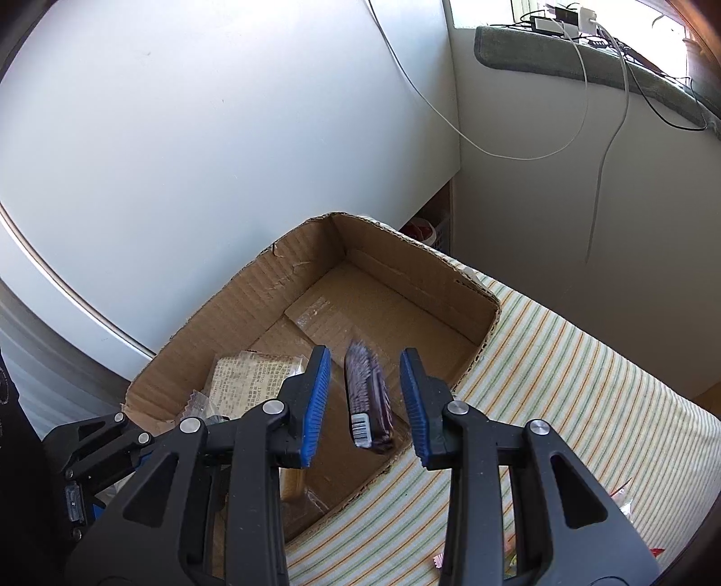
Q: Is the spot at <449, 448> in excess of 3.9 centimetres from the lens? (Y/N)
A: Y
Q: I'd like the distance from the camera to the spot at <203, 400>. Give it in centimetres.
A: I'd say 17.2 centimetres.
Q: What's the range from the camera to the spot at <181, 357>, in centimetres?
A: About 18.8 centimetres.
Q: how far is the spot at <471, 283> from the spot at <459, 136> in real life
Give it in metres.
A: I get 0.457 metres.
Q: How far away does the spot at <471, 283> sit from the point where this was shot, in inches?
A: It's 6.0 inches away.
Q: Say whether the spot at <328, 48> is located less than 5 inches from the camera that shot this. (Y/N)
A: N
